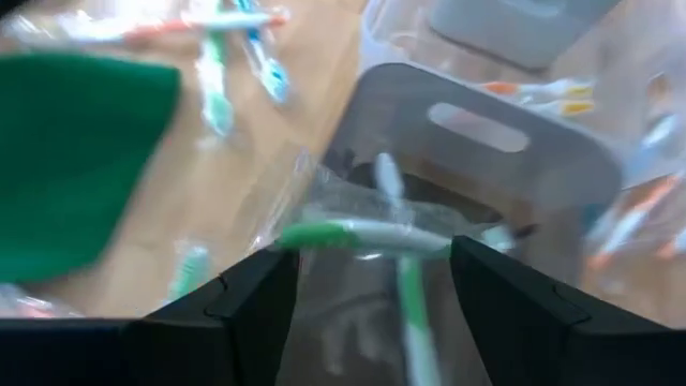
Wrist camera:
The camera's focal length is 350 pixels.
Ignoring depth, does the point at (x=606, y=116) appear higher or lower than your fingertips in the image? higher
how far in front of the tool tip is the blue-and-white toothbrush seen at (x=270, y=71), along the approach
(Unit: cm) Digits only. 17.0
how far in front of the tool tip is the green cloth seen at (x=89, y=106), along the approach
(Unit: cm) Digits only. 10.5
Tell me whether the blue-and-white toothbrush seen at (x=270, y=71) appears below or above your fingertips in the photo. above
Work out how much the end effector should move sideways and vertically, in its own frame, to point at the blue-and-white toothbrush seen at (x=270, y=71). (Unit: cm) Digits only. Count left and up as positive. [+6.5, +5.4]
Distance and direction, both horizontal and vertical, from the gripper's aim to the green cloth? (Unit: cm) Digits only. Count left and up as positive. [+15.7, +3.6]
